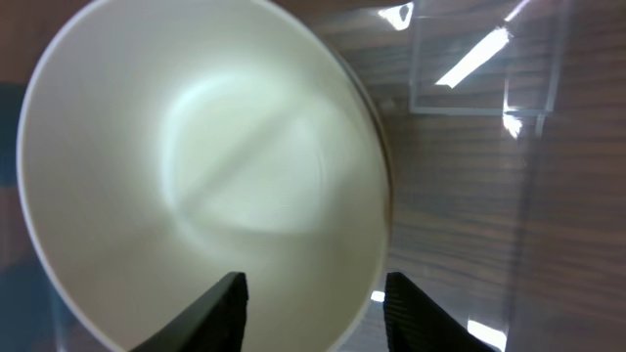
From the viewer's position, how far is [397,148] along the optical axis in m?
0.191

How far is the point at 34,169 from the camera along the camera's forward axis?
0.145 metres

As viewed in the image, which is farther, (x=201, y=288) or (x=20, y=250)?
(x=20, y=250)

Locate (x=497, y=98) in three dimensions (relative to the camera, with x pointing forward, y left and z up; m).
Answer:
(0.170, -0.101, 0.041)

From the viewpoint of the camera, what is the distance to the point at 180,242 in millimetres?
188

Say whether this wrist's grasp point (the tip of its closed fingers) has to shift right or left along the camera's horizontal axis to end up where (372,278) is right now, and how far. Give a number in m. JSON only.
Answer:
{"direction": "right", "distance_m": 0.025}

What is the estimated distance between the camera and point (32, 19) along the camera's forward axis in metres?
0.254

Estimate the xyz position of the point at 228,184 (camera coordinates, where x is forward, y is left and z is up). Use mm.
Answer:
(191, 49, -6)

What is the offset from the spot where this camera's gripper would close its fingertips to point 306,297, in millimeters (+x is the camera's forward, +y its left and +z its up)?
(61, 2, -26)

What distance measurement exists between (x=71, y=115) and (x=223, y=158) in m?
0.076

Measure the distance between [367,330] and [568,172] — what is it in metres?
0.156

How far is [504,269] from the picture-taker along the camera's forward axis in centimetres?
18.6

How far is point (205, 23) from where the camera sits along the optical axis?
14.5 cm

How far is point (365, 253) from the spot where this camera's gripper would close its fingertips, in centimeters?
5.2

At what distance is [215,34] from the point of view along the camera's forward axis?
0.151 metres

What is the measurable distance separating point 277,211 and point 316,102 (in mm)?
67

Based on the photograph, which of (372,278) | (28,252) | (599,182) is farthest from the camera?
(28,252)

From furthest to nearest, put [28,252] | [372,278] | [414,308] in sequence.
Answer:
[28,252], [372,278], [414,308]

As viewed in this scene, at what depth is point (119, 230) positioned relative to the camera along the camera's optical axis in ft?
0.564

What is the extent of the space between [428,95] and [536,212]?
89 millimetres

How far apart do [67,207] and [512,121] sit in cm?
23.4

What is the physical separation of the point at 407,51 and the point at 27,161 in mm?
198

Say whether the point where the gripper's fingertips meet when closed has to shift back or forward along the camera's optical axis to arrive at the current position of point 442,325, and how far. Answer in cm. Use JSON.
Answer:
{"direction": "back", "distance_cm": 3.3}

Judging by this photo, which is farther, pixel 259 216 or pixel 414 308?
pixel 259 216

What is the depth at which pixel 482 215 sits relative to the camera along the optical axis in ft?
0.604

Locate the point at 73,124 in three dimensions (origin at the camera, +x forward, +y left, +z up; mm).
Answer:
(154, 116, 25)

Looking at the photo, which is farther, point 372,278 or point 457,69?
point 457,69
